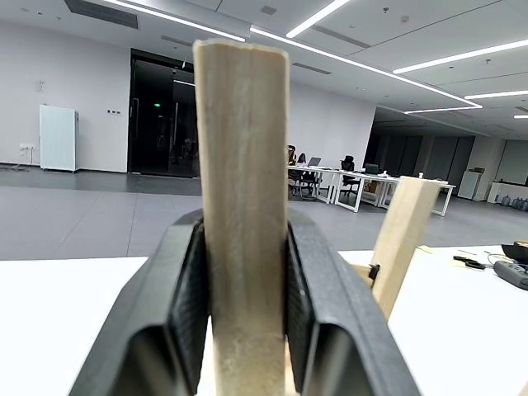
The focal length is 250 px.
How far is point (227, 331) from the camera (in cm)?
7.9
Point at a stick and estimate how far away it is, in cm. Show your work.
Location: (242, 78)
Edge pixels: (204, 220), (286, 215)
Size in the image = √((286 - 204)² + (220 - 215)²) = 82 px
Real size ≈ 2.3 cm
Distance = focal length × real size / size in the image = 250 × 2.3 / 82 = 7.0 cm
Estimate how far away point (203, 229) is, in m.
0.076
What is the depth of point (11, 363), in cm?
23.1
